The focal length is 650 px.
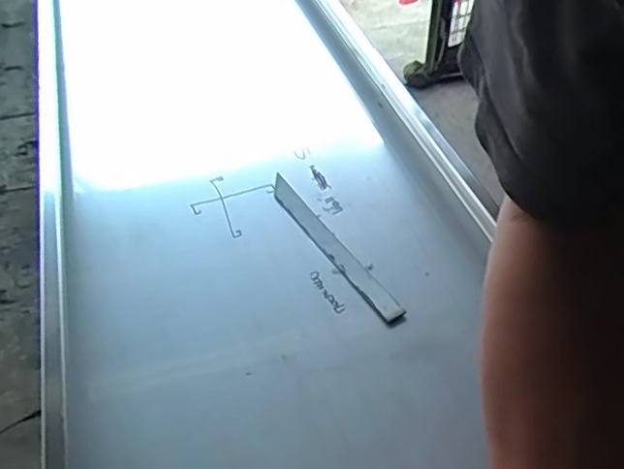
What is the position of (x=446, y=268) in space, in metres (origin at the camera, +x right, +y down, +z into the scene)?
(0.122, 0.031, 0.586)

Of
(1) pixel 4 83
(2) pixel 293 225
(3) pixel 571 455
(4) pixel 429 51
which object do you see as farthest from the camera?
(4) pixel 429 51

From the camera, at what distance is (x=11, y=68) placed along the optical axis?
2.990ft

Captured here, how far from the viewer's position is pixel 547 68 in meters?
0.256

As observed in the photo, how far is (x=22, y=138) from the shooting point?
0.767m

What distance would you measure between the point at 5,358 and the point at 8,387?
30 millimetres

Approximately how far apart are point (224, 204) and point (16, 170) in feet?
0.802

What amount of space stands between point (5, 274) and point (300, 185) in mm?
297

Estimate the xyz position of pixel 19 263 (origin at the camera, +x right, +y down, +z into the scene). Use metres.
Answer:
(-0.278, 0.027, 0.615)

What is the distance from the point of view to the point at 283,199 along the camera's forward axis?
66.4 centimetres

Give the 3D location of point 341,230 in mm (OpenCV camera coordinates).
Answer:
(29, -4, 623)

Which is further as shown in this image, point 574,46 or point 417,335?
point 417,335

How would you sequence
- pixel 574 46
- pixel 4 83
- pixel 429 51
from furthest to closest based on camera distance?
1. pixel 429 51
2. pixel 4 83
3. pixel 574 46

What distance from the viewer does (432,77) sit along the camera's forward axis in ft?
7.627

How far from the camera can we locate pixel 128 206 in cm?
66.0

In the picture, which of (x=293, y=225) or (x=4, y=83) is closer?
(x=293, y=225)

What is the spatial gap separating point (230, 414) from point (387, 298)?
0.553 ft

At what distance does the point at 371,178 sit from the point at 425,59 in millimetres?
1829

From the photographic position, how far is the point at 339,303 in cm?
56.3

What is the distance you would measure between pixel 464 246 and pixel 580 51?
40.4 centimetres

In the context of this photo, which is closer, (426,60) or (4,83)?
(4,83)

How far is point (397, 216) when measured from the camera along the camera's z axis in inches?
25.45

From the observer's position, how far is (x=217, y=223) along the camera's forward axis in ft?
2.127
